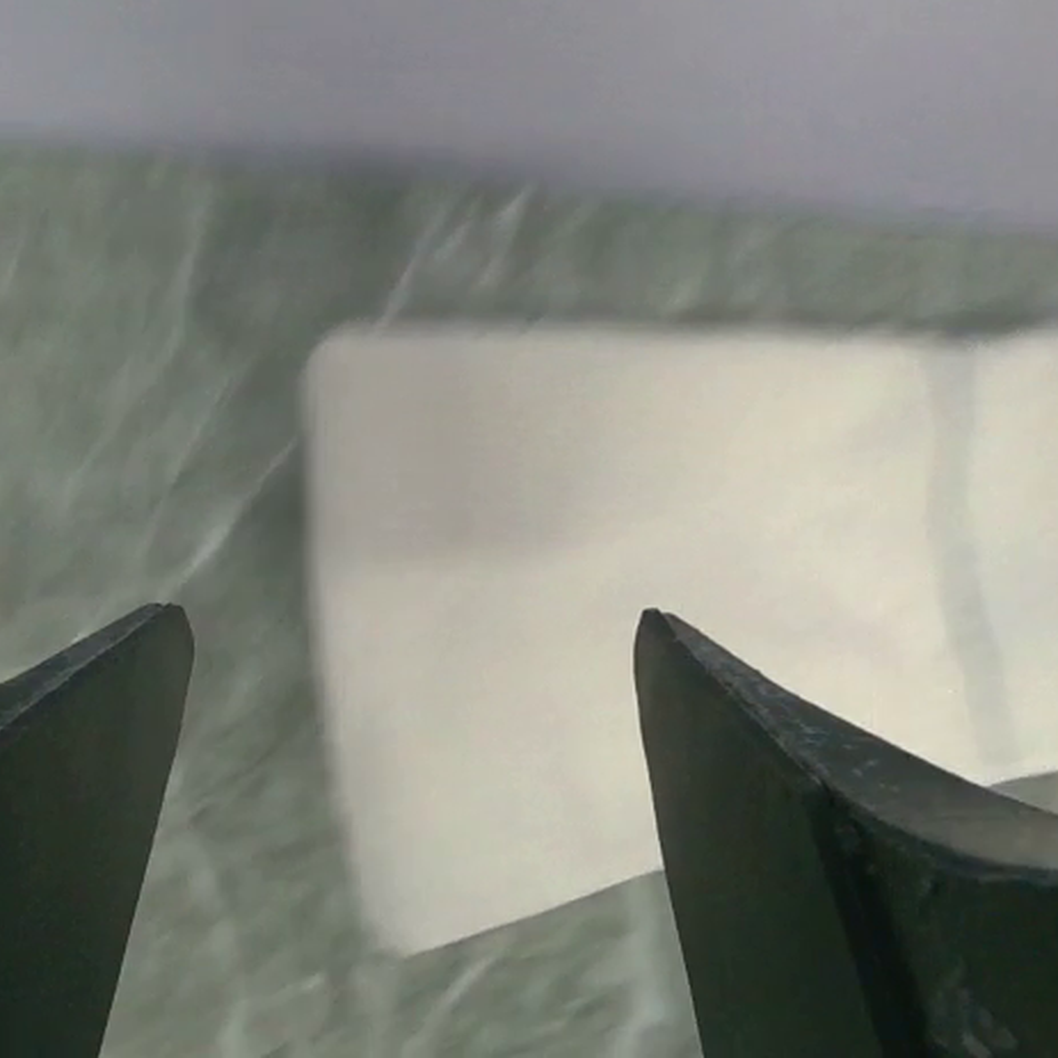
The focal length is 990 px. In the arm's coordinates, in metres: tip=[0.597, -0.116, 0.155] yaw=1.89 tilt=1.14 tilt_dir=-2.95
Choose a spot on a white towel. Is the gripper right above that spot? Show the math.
White towel: at (867, 499)
Spot straight below the gripper: (300, 688)
Gap right in the picture ≈ 0.193 m
Gap up in the picture ≈ 0.070 m
Picture right, in the arm's axes = (cos(yaw), sin(yaw)) = (cos(1.89), sin(1.89)) = (-0.314, 0.949)
Picture up, in the arm's axes = (-sin(yaw), cos(yaw)) = (-0.949, -0.314)
Move = gap right * picture right + gap up * picture up = 0.193 * (-0.314, 0.949) + 0.070 * (-0.949, -0.314) = (-0.127, 0.161) m
Goal = tip + move = (0.597, -0.116) + (-0.127, 0.161) = (0.470, 0.045) m
Length of the move = sqrt((-0.127)^2 + 0.161^2) = 0.205 m
Lined up (within 0.02 m)? 0.205 >= 0.02, so no
